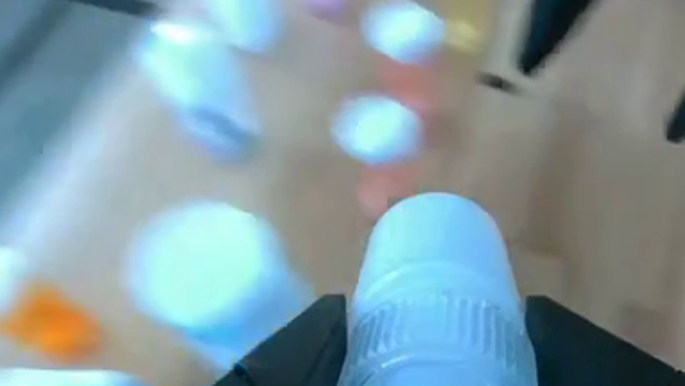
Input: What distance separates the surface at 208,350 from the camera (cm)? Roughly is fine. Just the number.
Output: 18
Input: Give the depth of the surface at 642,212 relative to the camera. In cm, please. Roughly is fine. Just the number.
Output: 41
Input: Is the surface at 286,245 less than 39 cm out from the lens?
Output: yes
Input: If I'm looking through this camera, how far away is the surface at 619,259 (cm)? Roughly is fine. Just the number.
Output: 39
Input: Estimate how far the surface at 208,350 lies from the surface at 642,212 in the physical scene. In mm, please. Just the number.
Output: 351
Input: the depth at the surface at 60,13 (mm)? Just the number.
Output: 1942
